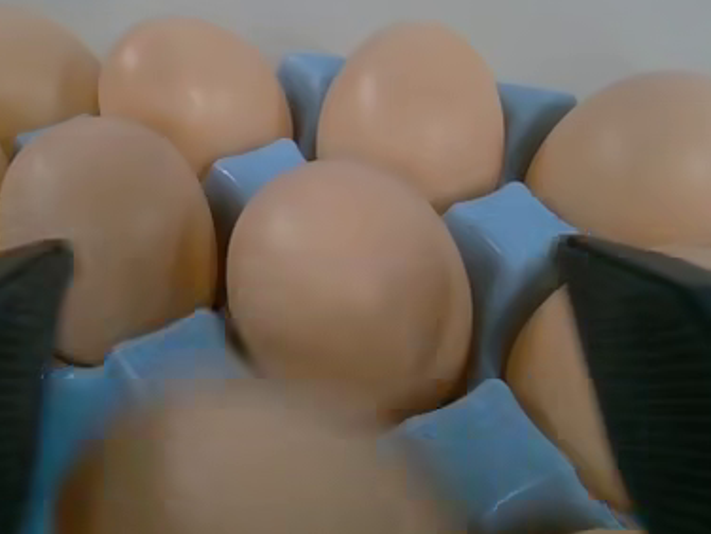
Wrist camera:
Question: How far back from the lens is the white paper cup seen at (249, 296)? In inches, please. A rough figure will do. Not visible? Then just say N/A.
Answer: N/A

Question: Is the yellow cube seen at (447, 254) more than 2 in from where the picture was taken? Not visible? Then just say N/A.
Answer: N/A

Question: Which one's further back, the surface at (140, 495) or the surface at (165, 72)?
Answer: Probably the surface at (165, 72).

